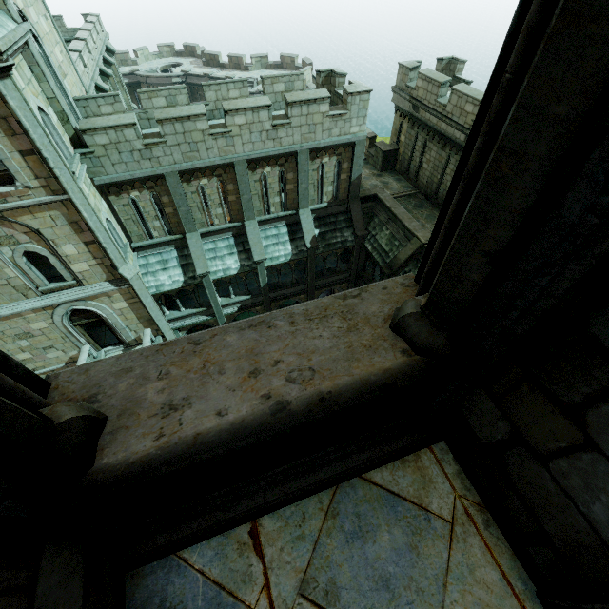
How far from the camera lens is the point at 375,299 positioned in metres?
1.78

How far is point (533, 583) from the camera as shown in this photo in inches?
63.4

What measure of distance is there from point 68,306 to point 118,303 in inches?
79.9

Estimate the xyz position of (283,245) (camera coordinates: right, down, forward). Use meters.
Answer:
(-1.29, -3.52, 18.31)

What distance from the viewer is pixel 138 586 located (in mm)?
1623

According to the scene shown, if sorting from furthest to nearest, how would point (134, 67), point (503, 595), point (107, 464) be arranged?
point (134, 67) > point (503, 595) > point (107, 464)

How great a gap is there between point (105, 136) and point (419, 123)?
1670 cm

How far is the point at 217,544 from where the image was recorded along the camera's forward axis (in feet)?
5.68

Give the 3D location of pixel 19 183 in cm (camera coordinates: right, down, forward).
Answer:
(-968, -412, 1034)

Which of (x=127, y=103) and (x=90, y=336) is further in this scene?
(x=127, y=103)

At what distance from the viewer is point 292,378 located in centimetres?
140

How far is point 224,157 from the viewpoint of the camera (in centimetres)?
1420

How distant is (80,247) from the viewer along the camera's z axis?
500 inches

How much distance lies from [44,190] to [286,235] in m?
11.1

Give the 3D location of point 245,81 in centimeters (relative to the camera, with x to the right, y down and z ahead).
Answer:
(-292, -1115, 1521)

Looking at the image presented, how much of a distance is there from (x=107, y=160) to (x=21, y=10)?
5097 mm

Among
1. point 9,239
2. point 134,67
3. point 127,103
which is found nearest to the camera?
point 9,239

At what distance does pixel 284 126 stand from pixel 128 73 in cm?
3836

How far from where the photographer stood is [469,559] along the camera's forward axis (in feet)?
5.51

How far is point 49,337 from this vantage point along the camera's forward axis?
50.0ft

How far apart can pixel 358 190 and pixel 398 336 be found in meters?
18.1

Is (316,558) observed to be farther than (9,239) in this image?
No

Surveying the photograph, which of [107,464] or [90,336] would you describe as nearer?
[107,464]
